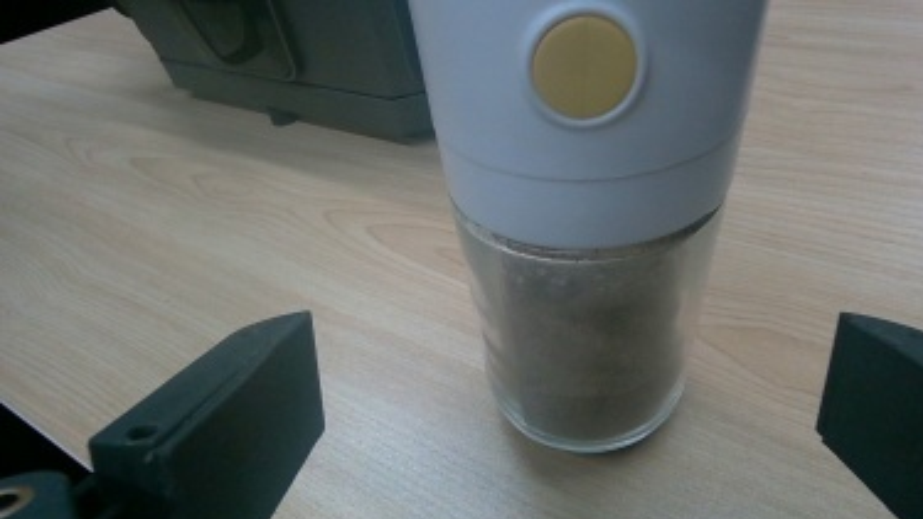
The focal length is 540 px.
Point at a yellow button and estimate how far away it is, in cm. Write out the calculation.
Location: (584, 57)
Edges: (532, 67), (636, 67)
Apparent size = 636 − 532 = 104 px
True size ≈ 1.3 cm
Distance from the camera = focal length × true size / apparent size = 540 × 1.3 / 104 = 6.8 cm
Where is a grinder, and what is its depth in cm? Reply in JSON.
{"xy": [589, 92], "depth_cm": 6.7}
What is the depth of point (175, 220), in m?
0.243
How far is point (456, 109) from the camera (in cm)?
7.8
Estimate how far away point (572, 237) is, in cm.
8.4
